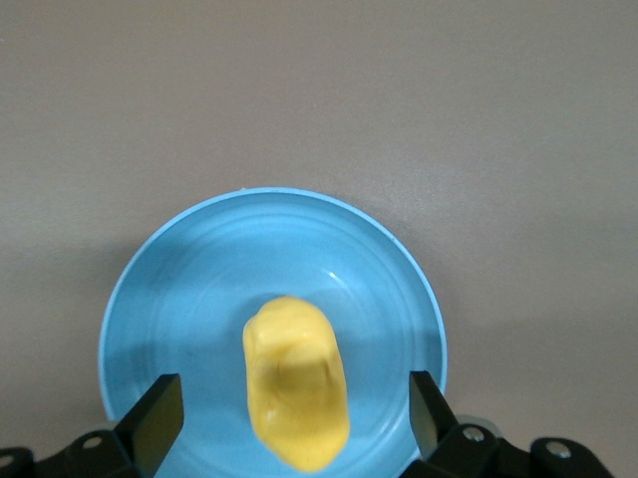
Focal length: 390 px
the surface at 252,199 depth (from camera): 0.219 metres
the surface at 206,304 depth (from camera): 0.232 metres
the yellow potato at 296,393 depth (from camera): 0.185 metres
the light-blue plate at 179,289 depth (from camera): 0.230 metres
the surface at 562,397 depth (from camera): 0.240 metres
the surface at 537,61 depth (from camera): 0.238 metres
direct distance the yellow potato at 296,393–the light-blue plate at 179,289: 0.096 metres
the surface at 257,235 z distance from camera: 0.228 metres
